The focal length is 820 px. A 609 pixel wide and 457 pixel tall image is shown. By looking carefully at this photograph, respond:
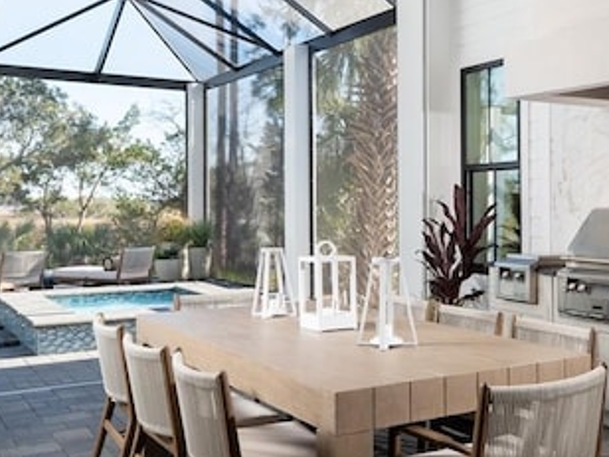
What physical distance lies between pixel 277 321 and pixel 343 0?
5369mm

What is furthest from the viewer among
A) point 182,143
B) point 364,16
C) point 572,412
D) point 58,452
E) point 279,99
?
point 182,143

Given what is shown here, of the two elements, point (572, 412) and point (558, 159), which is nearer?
point (572, 412)

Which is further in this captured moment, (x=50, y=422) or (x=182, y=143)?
(x=182, y=143)

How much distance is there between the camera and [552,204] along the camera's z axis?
5.65 m

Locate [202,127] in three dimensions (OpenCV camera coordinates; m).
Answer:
(-1.55, -1.57, 13.14)

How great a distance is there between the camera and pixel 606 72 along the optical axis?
13.9 ft

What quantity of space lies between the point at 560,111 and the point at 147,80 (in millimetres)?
8505

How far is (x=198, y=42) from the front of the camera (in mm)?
11526

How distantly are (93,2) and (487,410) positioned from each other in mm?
10108

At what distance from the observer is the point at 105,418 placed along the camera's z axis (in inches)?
153

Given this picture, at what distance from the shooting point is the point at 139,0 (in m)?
11.1

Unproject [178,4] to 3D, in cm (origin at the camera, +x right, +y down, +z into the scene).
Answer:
(-154, -279, 1055)

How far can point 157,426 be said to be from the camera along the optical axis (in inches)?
117

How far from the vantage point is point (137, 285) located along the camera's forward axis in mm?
11731

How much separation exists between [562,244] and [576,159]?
0.61 m

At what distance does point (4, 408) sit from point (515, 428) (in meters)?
4.06

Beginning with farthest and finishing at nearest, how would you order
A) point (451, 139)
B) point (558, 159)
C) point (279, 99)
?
point (279, 99), point (451, 139), point (558, 159)

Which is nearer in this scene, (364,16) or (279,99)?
(364,16)

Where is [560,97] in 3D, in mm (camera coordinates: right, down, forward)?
(1561, -799, 4859)

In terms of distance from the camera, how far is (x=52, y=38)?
1175cm

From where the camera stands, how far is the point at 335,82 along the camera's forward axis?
9.10m

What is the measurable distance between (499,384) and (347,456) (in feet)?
1.79
